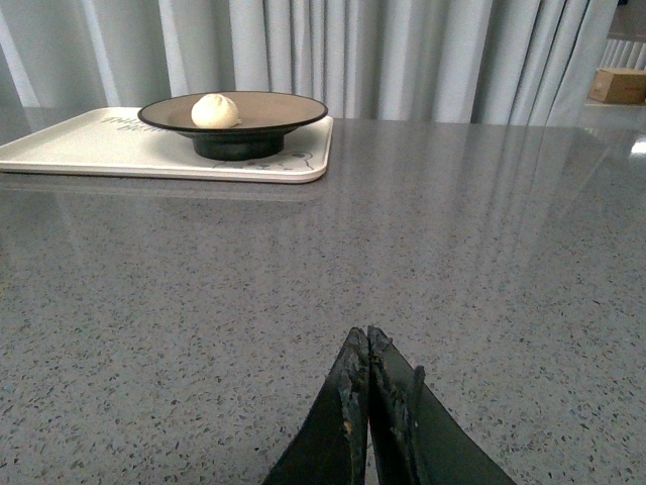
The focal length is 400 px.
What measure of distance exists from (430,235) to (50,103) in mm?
739

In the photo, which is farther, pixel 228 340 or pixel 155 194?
pixel 155 194

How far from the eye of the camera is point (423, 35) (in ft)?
2.10

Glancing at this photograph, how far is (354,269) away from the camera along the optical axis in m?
0.29

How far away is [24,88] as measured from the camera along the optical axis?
2.278ft

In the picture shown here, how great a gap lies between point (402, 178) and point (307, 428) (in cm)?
40.9

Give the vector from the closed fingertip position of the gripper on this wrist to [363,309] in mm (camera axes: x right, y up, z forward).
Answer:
(17, -16, 146)

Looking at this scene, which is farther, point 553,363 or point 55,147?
point 55,147

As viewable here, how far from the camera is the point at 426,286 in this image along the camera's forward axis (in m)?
0.27

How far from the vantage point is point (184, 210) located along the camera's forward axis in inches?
14.33

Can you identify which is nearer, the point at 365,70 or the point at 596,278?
the point at 596,278

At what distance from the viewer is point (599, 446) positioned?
17.1cm

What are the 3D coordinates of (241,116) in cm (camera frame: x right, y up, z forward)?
(-11.5, 18.4, 56.4)

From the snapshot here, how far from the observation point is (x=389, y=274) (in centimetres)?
28.1

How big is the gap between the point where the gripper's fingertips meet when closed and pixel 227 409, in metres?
0.11

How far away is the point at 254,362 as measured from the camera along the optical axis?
0.680ft

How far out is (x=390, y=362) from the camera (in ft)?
0.27

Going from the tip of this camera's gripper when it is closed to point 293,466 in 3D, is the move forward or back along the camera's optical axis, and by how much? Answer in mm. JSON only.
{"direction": "back", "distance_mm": 41}

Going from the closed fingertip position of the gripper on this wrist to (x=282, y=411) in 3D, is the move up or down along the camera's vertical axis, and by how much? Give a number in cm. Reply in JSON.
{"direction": "down", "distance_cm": 5.2}

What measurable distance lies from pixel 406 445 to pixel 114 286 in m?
0.25

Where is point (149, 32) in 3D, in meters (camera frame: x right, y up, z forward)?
(-0.287, 0.355, 0.658)

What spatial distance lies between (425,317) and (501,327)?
1.73 inches

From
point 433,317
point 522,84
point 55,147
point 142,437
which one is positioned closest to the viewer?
point 142,437

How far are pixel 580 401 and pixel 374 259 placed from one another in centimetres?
15.2

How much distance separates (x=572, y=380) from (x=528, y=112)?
604mm

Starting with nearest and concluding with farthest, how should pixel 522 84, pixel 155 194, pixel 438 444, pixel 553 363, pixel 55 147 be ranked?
1. pixel 438 444
2. pixel 553 363
3. pixel 155 194
4. pixel 55 147
5. pixel 522 84

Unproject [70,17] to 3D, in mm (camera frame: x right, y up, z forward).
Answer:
(-421, 382, 662)
